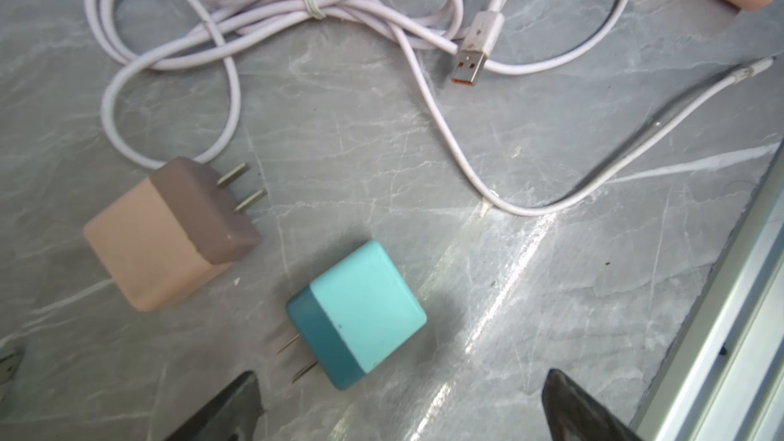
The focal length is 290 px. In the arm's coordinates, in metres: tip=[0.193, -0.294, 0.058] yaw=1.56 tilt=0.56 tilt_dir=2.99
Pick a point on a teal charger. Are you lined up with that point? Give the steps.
Teal charger: pixel (361, 308)
Spot straight below the gripper: (398, 359)
Error right in the picture ≈ -0.015 m
Error up in the picture ≈ 0.020 m
Picture right, in the arm's axes = (cos(yaw), sin(yaw)) = (cos(1.56), sin(1.56)) = (0.011, 1.000)
Picture up, in the arm's axes = (-sin(yaw), cos(yaw)) = (-1.000, 0.011)
Move = error right * picture right + error up * picture up = -0.015 * (0.011, 1.000) + 0.020 * (-1.000, 0.011) = (-0.020, -0.015) m
Target = tip + move = (0.193, -0.294) + (-0.020, -0.015) = (0.173, -0.309) m
Distance to move = sqrt((-0.020)^2 + (-0.015)^2) = 0.025 m
Lined up (within 0.02 m)? 0.025 >= 0.02, so no
